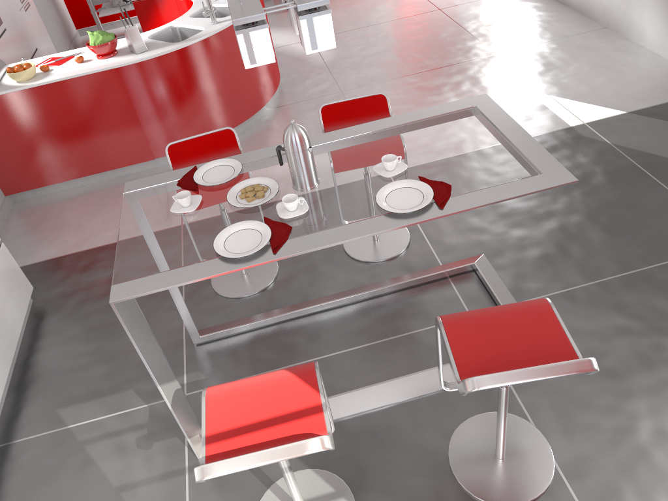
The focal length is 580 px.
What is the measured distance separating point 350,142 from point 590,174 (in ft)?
6.58

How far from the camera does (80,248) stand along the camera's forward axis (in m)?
4.01

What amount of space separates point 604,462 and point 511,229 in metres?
1.52

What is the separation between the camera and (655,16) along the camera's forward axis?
482 centimetres

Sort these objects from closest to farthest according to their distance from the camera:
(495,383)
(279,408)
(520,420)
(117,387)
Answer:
(495,383), (279,408), (520,420), (117,387)

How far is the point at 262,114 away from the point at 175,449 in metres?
3.29

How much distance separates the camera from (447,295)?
313 cm

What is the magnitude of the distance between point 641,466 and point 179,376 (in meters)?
2.13

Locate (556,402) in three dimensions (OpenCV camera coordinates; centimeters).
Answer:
(97, 67, 253)

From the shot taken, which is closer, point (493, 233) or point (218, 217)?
point (218, 217)

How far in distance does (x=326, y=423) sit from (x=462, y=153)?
3.95 feet

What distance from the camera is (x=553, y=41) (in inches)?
213

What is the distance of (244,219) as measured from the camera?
7.25ft

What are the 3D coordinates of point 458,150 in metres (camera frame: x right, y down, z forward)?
(0.51, -0.41, 2.35)

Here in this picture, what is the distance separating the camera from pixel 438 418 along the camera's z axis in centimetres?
256

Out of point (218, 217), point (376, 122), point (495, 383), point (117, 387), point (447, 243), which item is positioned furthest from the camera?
point (447, 243)

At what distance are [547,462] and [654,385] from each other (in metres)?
0.63

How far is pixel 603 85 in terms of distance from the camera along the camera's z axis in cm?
462

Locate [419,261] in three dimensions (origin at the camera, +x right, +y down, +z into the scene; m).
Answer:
(0.50, 0.06, 3.37)

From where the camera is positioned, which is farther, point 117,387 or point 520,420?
point 117,387

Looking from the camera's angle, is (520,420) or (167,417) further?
(167,417)

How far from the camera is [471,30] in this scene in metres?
5.92

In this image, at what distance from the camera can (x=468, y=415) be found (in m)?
2.55
